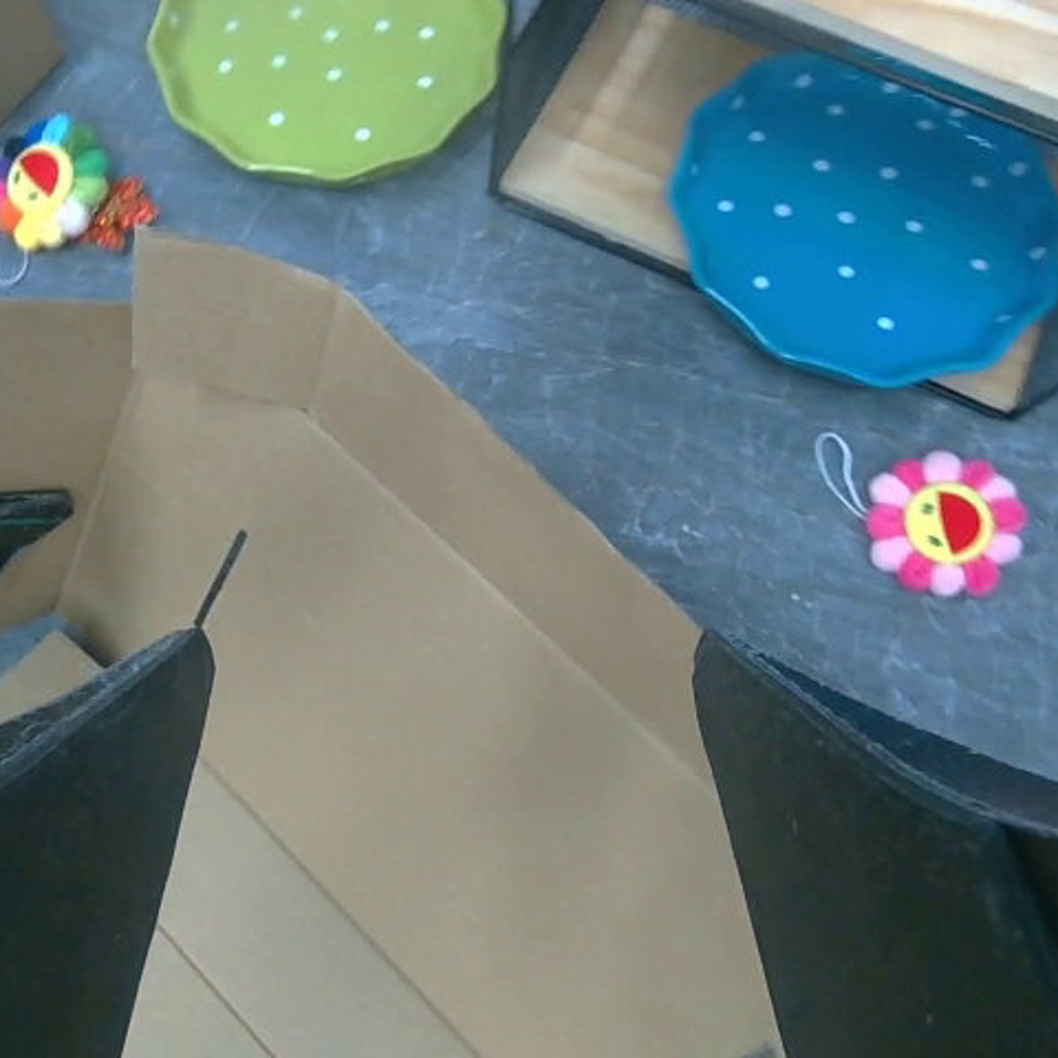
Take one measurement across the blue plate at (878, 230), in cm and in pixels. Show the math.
Physical span ≈ 19.2 cm
Edges: (680, 161), (1053, 303)
Span in pixels = √((1053 − 680)² + (303 − 161)²) = 399 px
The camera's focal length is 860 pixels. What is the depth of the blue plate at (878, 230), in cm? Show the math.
Depth = focal length × physical span ÷ span in pixels = 860 × 19.2 ÷ 399 = 41.4 cm
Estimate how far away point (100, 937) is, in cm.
10.5
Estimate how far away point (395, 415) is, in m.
0.262
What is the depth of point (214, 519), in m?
0.322
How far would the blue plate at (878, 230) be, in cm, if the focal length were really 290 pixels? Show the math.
Depth = focal length × physical span ÷ span in pixels = 290 × 19.2 ÷ 399 = 14.0 cm
